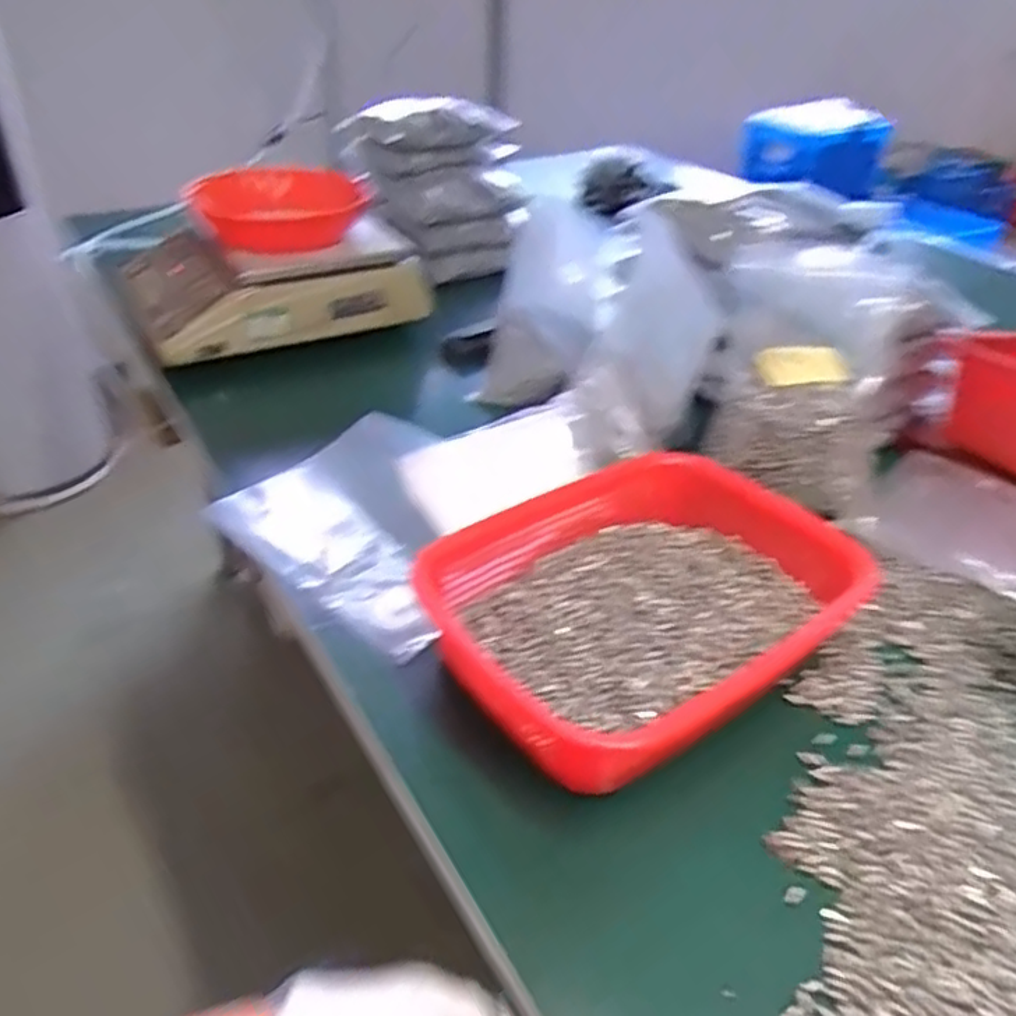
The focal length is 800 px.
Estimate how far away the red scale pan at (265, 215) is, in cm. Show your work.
Endpoints: (184, 200), (368, 200)
Real span ≈ 23.7 cm
Span in pixels = 368 − 184 = 184 px
Distance = focal length × real span ÷ span in pixels = 800 × 23.7 ÷ 184 = 103.0 cm
